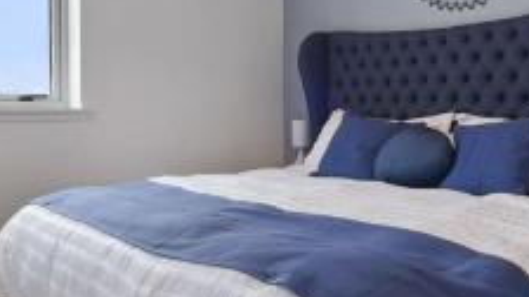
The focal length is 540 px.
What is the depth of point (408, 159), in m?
2.62
